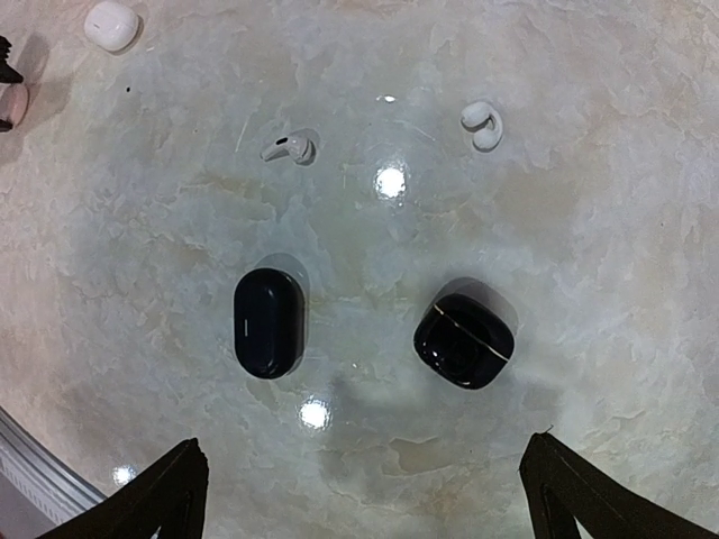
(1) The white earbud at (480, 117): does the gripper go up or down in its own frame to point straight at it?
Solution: up
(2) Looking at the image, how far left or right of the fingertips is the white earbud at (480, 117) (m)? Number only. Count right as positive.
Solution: +0.066
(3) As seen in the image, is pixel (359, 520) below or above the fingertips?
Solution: below
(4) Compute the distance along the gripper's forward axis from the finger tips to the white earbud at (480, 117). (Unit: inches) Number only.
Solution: 5.9
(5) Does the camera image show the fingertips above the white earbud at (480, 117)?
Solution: no
